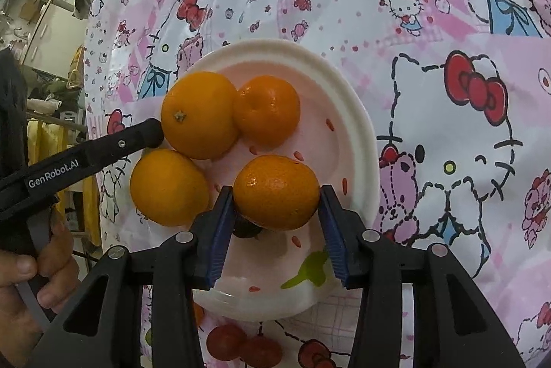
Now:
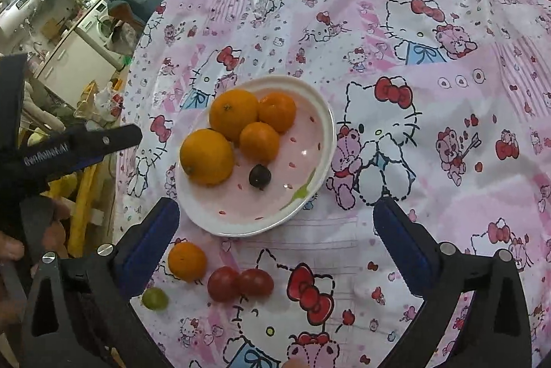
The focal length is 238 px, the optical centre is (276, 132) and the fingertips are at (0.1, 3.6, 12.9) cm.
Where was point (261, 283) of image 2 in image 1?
[267, 357]
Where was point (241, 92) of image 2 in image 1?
[206, 77]
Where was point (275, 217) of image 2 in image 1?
[277, 301]
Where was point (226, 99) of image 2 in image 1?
[177, 102]
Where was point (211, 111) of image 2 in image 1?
[161, 119]
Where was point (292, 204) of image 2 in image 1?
[301, 286]
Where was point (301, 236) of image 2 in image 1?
[317, 316]
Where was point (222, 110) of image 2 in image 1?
[174, 121]
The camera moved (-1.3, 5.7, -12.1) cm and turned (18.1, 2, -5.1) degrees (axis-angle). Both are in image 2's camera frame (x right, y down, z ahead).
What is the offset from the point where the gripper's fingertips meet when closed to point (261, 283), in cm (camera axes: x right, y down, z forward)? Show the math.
In image 1: (267, 357)
Lens distortion: too large to triangulate
Depth by eye ≈ 17.8 cm
Right of the camera ≈ -1.3 cm
Down from the camera ≈ 13.2 cm
Offset = (right, down, depth) - fingertips = (-1.3, 13.2, 17.8) - (0.1, 3.6, 12.9) = (-1.4, 9.6, 4.9) cm
Between the fingers? no
